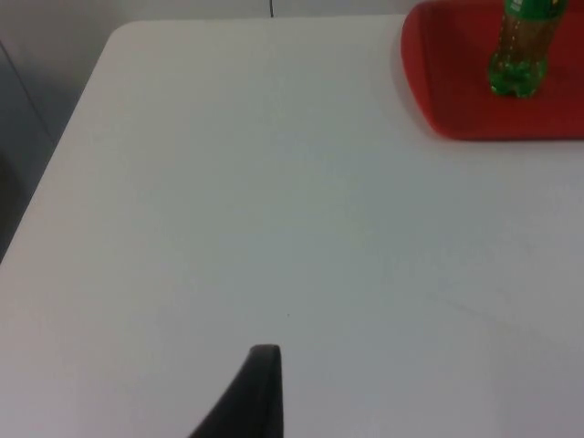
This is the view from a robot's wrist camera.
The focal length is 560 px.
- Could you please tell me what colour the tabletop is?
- The tabletop is white.
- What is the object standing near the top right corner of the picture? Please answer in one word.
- Bottle
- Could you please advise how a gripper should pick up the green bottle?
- Grip it gently but firmly around its sides and keep it upright while lifting.
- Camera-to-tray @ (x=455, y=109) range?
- 60.0cm
